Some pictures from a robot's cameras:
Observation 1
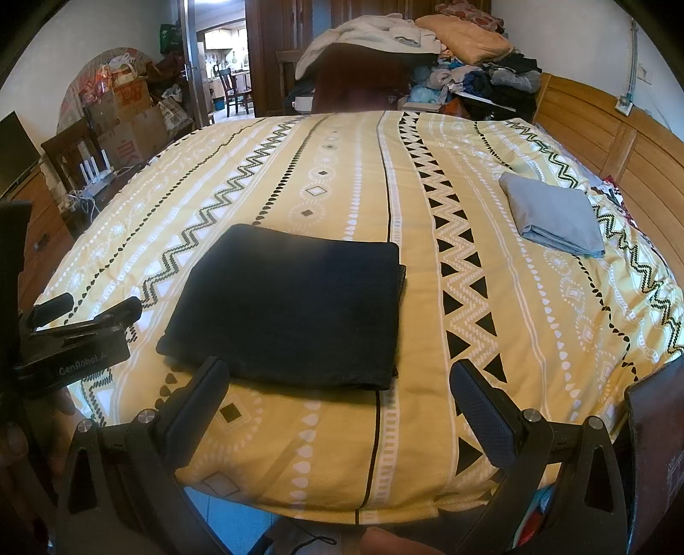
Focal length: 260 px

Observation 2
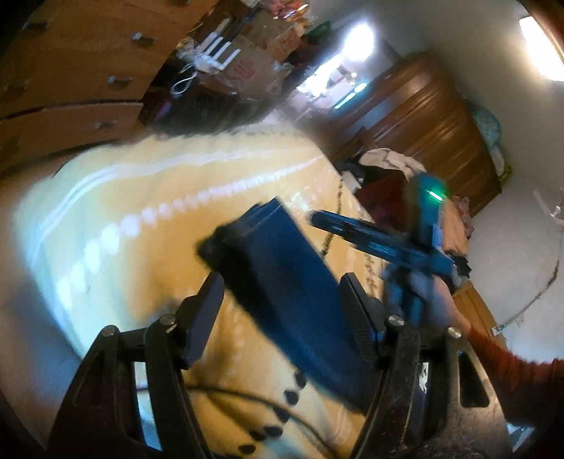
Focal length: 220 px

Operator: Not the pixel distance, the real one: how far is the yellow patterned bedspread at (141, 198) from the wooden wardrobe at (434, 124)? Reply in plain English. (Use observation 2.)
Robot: That's roughly 2540 mm.
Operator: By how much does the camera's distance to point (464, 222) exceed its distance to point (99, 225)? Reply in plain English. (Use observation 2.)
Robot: Point (464, 222) is farther by 1553 mm.
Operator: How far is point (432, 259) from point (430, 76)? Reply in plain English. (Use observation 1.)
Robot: Best guess: 1501 mm.
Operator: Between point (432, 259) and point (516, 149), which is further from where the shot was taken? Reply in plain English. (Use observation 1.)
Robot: My answer is point (516, 149).
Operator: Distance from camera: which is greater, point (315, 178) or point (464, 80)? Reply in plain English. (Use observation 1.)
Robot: Point (464, 80).
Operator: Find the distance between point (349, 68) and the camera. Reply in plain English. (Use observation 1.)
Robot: Roughly 1144 mm.
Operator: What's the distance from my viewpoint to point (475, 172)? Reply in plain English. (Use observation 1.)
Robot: It's about 687 mm away.
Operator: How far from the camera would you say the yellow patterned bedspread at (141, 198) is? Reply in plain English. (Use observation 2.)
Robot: 151 mm, roughly.
